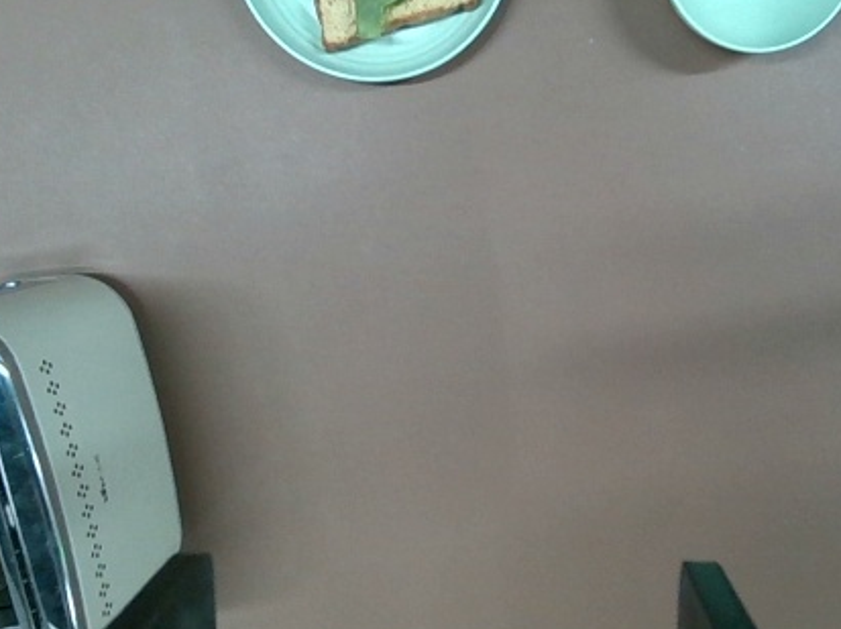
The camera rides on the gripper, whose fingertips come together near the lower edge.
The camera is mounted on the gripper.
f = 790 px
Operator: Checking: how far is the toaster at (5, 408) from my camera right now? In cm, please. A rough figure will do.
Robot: about 44cm
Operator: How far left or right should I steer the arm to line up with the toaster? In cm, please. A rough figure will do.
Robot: 26cm left
